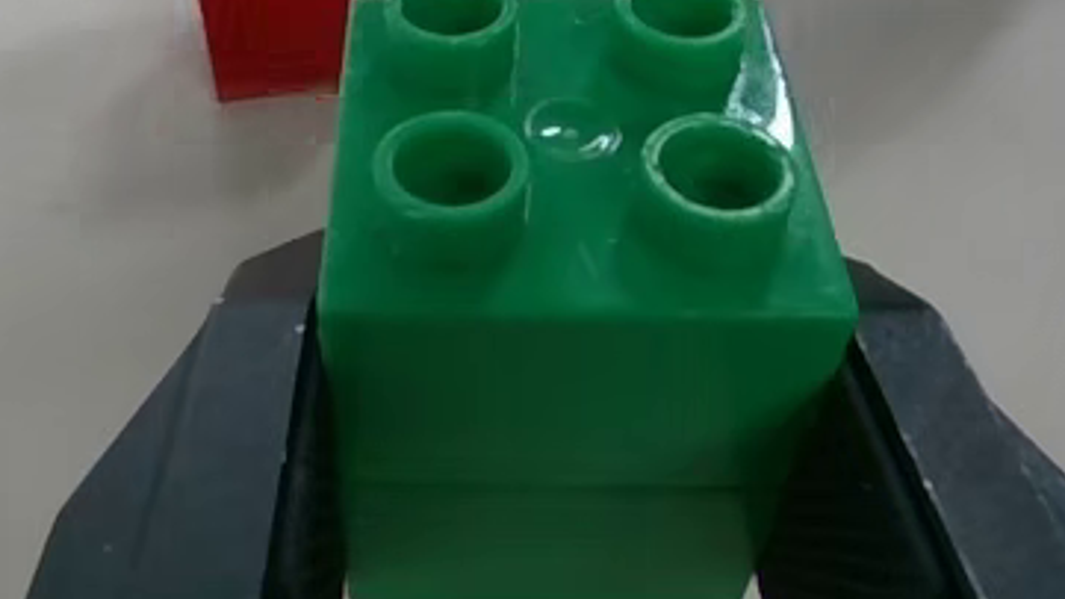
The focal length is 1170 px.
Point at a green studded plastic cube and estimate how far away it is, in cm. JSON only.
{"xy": [585, 287], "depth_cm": 7.1}
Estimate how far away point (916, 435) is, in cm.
6.6
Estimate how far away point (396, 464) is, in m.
0.080
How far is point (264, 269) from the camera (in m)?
0.084
